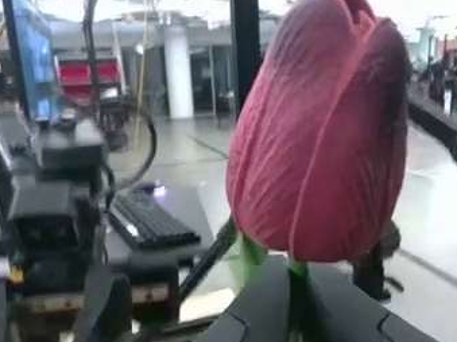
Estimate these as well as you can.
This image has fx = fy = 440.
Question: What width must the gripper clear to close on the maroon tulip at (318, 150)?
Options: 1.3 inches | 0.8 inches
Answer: 1.3 inches

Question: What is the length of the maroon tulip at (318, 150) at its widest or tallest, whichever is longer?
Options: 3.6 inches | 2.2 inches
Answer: 2.2 inches

